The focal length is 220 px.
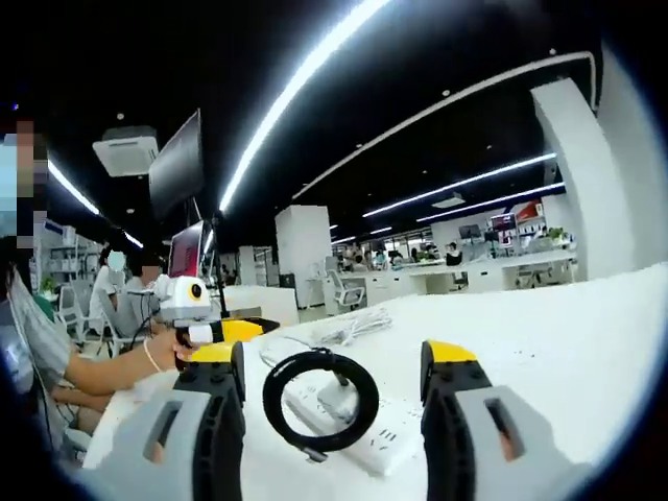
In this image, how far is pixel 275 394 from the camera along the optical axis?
0.515ft

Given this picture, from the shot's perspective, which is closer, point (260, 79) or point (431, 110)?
point (260, 79)

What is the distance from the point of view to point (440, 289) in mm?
2856

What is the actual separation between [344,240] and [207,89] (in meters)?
4.550

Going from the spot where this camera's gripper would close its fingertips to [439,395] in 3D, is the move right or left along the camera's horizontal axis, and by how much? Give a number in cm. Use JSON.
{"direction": "right", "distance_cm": 2.8}

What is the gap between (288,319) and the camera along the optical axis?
2151mm

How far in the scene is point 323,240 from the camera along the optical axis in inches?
192.25

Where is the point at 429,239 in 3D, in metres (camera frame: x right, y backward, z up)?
(2.323, -5.014, 0.256)

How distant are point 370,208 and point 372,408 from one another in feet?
18.097

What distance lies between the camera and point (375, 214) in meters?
5.440

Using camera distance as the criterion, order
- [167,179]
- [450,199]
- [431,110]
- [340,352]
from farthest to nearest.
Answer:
[450,199] > [431,110] > [167,179] > [340,352]

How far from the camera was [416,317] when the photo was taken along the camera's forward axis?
653 millimetres

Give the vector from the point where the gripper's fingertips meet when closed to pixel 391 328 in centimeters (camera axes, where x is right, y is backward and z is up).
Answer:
(15.4, -46.0, -16.8)

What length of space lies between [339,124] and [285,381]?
3.023 m

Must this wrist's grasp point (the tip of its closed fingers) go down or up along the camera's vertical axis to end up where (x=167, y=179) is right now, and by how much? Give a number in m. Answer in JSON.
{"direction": "up", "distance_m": 0.387}

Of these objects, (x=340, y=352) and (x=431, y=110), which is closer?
(x=340, y=352)

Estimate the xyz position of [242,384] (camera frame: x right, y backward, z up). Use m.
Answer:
(-0.042, -0.082, -0.062)

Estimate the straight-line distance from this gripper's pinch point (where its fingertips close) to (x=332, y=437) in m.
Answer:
0.118

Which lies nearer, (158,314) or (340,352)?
(158,314)

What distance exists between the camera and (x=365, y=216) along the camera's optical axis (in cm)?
551.6

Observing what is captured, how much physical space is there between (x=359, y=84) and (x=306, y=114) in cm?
79.2

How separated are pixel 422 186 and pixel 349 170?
1822 mm

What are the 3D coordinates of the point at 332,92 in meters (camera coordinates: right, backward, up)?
(-0.014, -2.023, 1.771)

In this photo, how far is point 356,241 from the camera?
5.451 m

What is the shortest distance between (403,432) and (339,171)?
416.6 centimetres

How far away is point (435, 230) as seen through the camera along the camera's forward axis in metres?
5.025

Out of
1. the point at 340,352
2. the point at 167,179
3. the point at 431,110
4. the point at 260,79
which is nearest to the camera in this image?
the point at 340,352
